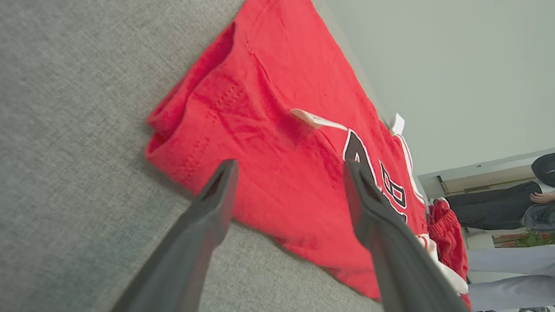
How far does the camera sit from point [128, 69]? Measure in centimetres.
10.9 centimetres
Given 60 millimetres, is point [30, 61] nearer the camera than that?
no
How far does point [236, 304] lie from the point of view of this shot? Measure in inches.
5.3 inches
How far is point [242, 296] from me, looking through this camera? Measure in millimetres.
138 millimetres
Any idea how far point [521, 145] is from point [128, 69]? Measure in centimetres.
97.0 centimetres
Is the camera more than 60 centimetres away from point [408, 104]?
yes
